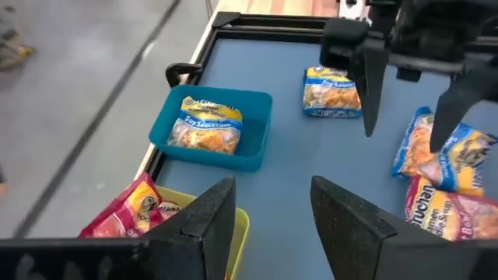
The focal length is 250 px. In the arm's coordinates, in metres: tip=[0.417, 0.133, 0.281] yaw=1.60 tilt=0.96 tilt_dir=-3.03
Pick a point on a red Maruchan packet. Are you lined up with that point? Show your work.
Red Maruchan packet: at (457, 216)
Where the gripper would land if it went straight down: (284, 273)
Gap right in the image ≈ 0.215 m
Gap up in the image ≈ 0.051 m
Image right, in the arm's axes = (cos(yaw), sin(yaw)) = (cos(1.60), sin(1.60)) = (-0.029, 1.000)
Image up, in the arm's axes = (-sin(yaw), cos(yaw)) = (-1.000, -0.029)
Move = gap right × image right + gap up × image up = 0.215 × (-0.029, 1.000) + 0.051 × (-1.000, -0.029) = (-0.057, 0.214) m
New position = tip + move = (0.417, 0.133) + (-0.057, 0.214) = (0.360, 0.347) m
Length of the move = √((-0.057)² + 0.214²) = 0.221 m
Lined up (within 0.02 m)? 0.221 ≥ 0.02, so no
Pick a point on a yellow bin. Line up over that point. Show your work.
Yellow bin: at (182, 198)
Where the gripper would land if it went straight down: (284, 273)
Gap right in the image ≈ -0.133 m
Gap up in the image ≈ 0.088 m
Image right, in the arm's axes = (cos(yaw), sin(yaw)) = (cos(1.60), sin(1.60)) = (-0.029, 1.000)
Image up, in the arm's axes = (-sin(yaw), cos(yaw)) = (-1.000, -0.029)
Move = gap right × image right + gap up × image up = -0.133 × (-0.029, 1.000) + 0.088 × (-1.000, -0.029) = (-0.084, -0.136) m
New position = tip + move = (0.417, 0.133) + (-0.084, -0.136) = (0.333, -0.003) m
Length of the move = √((-0.084)² + (-0.136)²) = 0.160 m
Lined up before moving (within 0.02 m)? 0.160 ≥ 0.02, so no
